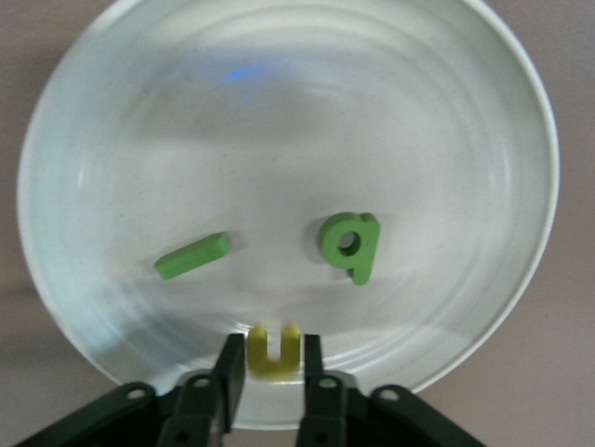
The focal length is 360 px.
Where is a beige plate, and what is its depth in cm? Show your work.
Location: (521, 139)
Opposite edges: (18, 196), (557, 196)
Size in pixels = 557 − 18 = 539 px
True size ≈ 19.0 cm
Distance = focal length × true size ÷ size in pixels = 360 × 19.0 ÷ 539 = 12.7 cm
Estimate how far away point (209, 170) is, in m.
0.141
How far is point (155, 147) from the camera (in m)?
0.134
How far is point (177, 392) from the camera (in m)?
0.120
